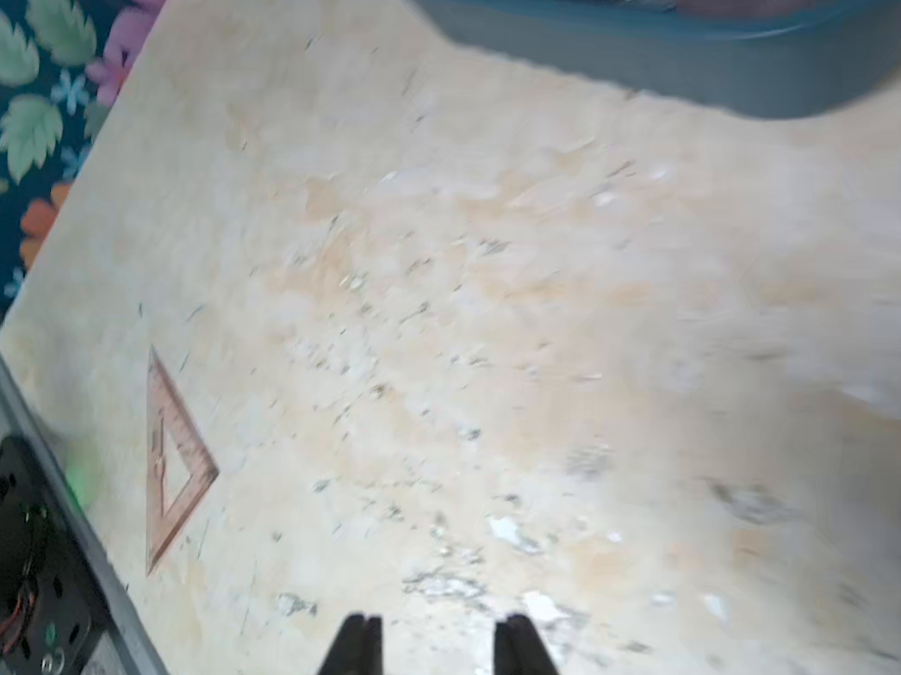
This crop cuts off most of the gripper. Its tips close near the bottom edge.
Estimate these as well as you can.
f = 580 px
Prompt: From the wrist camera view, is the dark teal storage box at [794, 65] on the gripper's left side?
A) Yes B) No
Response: B

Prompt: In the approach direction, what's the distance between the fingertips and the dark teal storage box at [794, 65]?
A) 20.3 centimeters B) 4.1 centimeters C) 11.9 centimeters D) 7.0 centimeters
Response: C

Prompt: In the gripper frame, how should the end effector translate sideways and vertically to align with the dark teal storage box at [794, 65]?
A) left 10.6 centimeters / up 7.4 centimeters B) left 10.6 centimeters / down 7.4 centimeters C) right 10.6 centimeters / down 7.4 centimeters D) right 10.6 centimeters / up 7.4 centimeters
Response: D

